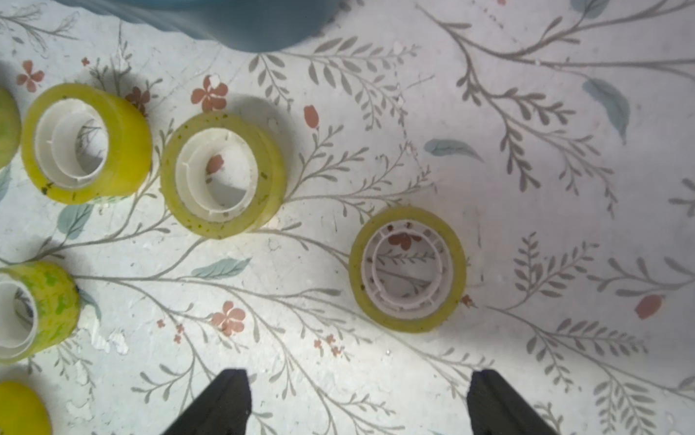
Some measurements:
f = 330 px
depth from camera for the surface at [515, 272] 138 millimetres
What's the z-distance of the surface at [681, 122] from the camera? 125 millimetres
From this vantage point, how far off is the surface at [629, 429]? 136 millimetres
